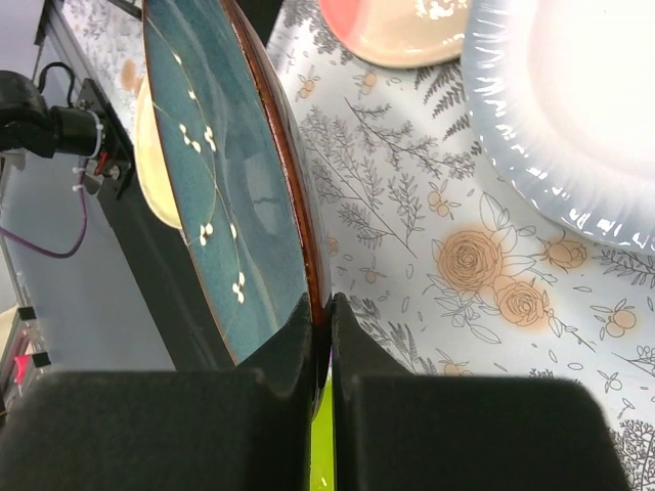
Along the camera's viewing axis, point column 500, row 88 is 213 millimeters out.
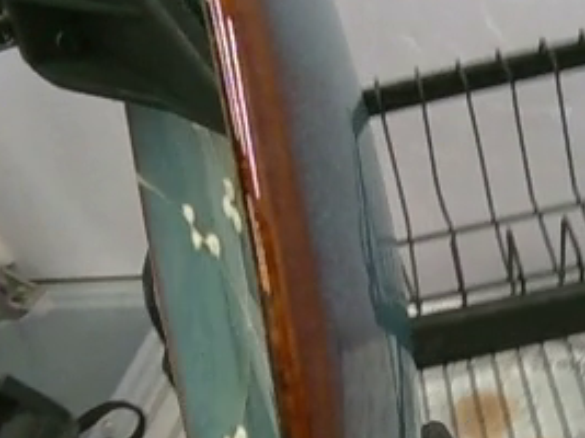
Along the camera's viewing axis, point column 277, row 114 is 93 millimeters out.
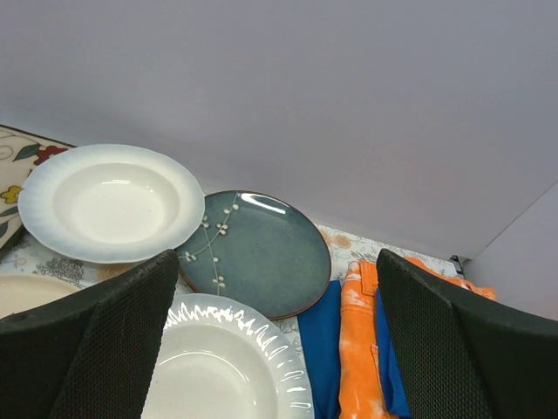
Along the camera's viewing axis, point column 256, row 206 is 519 millimeters out.
